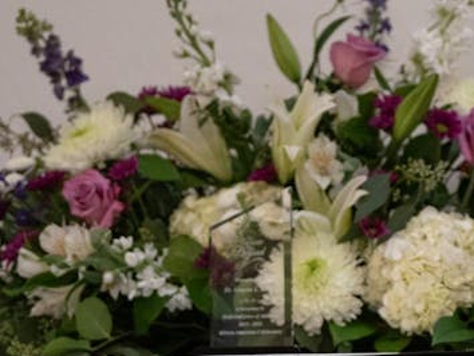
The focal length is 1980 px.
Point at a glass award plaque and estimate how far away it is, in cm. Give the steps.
Location: (251, 283)
Endpoints: (249, 208), (252, 351)
Size in the image = sqrt((252 - 249)^2 + (351 - 208)^2) = 143 px
Physical size ≈ 14.6 cm
Depth = focal length * physical size / size in the image = 1980 * 14.6 / 143 = 202.2 cm
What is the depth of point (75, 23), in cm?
290.2
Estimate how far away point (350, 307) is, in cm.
203.7
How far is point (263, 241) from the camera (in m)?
2.032
